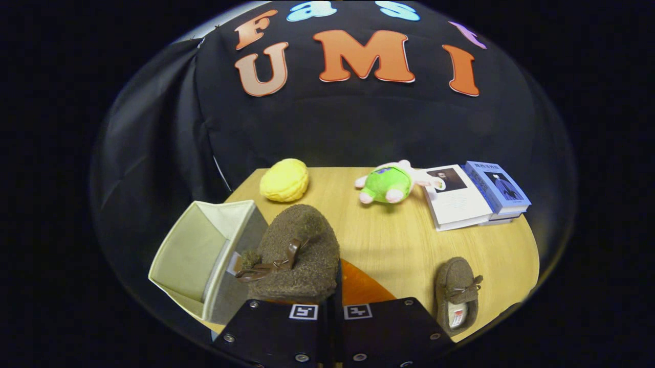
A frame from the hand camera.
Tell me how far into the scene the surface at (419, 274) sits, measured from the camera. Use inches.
Around 10.7 in
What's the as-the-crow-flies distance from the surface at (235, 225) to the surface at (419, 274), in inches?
Around 15.6 in
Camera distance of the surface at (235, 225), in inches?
Around 11.6 in
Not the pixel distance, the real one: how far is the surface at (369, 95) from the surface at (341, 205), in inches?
Around 18.1 in
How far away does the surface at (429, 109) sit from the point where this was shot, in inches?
Around 18.8 in
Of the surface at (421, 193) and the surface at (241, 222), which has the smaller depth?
The surface at (241, 222)
